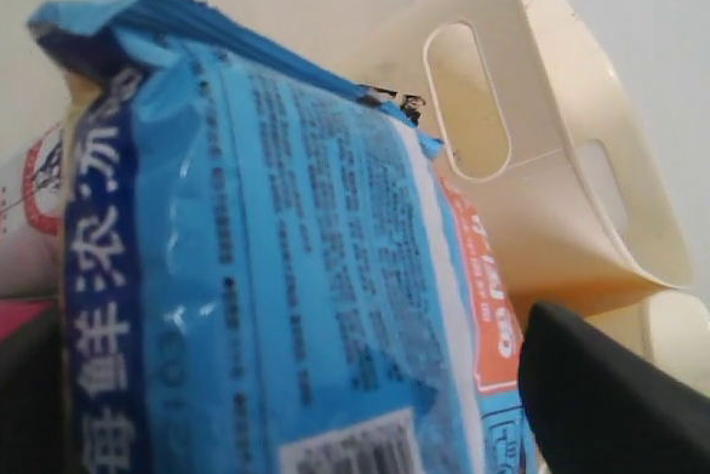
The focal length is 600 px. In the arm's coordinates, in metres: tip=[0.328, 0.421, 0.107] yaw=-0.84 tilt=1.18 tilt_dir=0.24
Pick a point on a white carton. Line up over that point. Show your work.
White carton: pixel (16, 188)
Spot straight below the gripper: (317, 340)
Error right in the picture ~ -0.033 m
Error up in the picture ~ 0.056 m
Picture right, in the arm's axes = (cos(yaw), sin(yaw)) = (cos(-0.84), sin(-0.84)) = (0.667, -0.745)
Picture up, in the arm's axes = (-sin(yaw), cos(yaw)) = (0.745, 0.667)
Move = error right * picture right + error up * picture up = -0.033 * (0.667, -0.745) + 0.056 * (0.745, 0.667) = (0.020, 0.062) m
Goal = tip + move = (0.328, 0.421) + (0.020, 0.062) = (0.348, 0.483) m
Length of the move = sqrt(0.020**2 + 0.062**2) = 0.065 m
Lined up already (within 0.02 m)? 0.065 >= 0.02, so no
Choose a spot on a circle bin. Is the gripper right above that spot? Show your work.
Circle bin: pixel (528, 108)
Spot straight below the gripper: (317, 340)
Error right in the picture ~ 0.120 m
Error up in the picture ~ 0.132 m
Picture right, in the arm's axes = (cos(yaw), sin(yaw)) = (cos(-0.84), sin(-0.84)) = (0.667, -0.745)
Picture up, in the arm's axes = (-sin(yaw), cos(yaw)) = (0.745, 0.667)
Move = error right * picture right + error up * picture up = 0.120 * (0.667, -0.745) + 0.132 * (0.745, 0.667) = (0.178, -0.001) m
Goal = tip + move = (0.328, 0.421) + (0.178, -0.001) = (0.506, 0.420) m
Length of the move = sqrt(0.178**2 + (-0.001)**2) = 0.178 m
Lined up (within 0.02 m)? 0.178 >= 0.02, so no
